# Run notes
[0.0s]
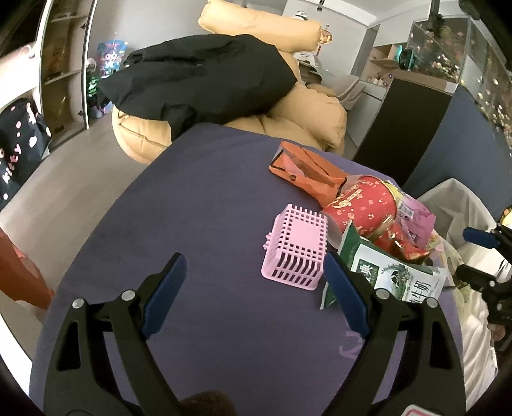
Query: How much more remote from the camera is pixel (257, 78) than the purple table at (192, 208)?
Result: around 265 mm
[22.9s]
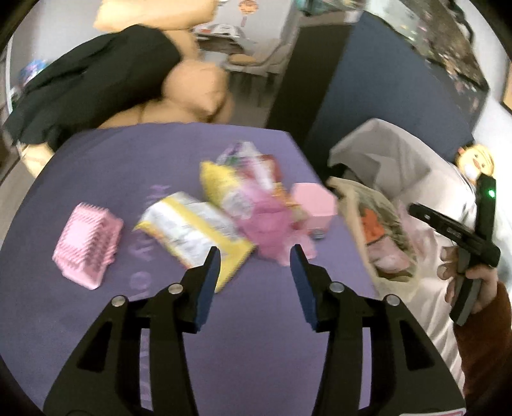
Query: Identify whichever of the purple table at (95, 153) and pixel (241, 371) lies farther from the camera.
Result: the purple table at (95, 153)
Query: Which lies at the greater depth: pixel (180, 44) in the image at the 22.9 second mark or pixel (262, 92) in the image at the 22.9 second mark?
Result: pixel (262, 92) in the image at the 22.9 second mark
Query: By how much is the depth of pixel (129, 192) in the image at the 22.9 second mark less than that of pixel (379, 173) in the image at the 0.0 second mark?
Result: 202 mm
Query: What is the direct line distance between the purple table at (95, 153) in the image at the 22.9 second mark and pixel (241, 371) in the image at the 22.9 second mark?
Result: around 384 mm
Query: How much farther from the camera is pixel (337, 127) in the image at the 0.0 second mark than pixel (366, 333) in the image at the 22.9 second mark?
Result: 335 mm
